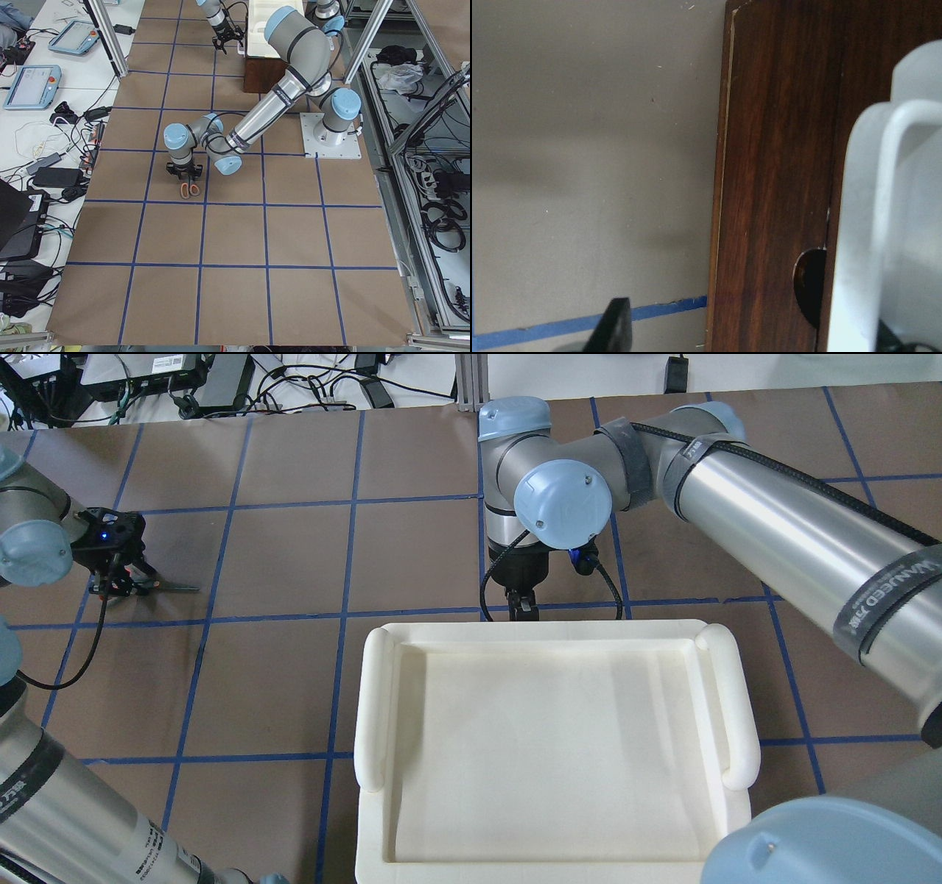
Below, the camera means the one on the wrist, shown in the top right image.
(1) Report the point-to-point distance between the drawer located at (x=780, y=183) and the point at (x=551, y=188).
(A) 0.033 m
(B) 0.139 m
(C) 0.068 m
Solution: (B) 0.139 m
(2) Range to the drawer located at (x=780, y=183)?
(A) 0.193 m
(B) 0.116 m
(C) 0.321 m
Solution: (A) 0.193 m
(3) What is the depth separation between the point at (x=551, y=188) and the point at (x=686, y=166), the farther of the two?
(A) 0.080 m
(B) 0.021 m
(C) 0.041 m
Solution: (C) 0.041 m
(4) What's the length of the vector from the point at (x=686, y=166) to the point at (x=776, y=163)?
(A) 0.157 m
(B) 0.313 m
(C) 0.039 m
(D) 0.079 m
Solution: (D) 0.079 m
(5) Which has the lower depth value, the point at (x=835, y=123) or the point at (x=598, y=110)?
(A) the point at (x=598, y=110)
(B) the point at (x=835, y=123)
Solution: (B) the point at (x=835, y=123)
